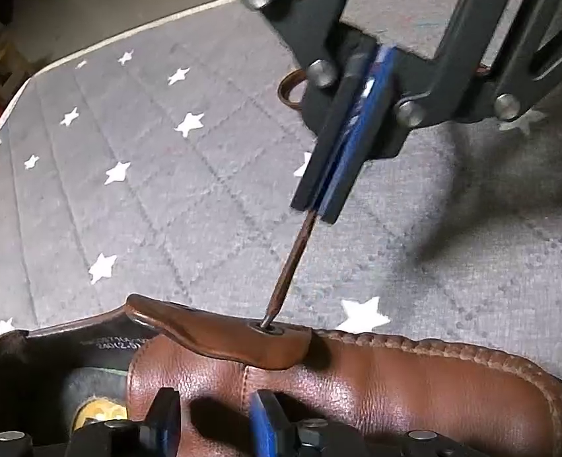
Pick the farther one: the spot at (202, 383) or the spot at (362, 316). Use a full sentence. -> In this photo, of the spot at (202, 383) and the spot at (362, 316), the more distant one is the spot at (362, 316).
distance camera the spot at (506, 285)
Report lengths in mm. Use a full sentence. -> Along the camera's viewing axis, the spot at (506, 285) is 206 millimetres out.
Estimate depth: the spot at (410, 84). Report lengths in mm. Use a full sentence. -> The camera is separated from the spot at (410, 84) by 131 millimetres.
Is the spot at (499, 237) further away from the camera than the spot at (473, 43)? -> Yep.
